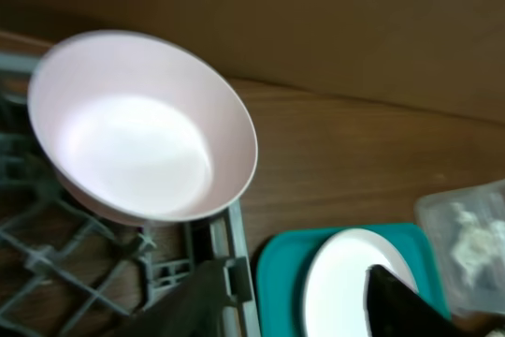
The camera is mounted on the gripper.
Q: fingers to the teal tray at pixel 276,282 how far
A. 246 millimeters B. 119 millimeters
A: A.
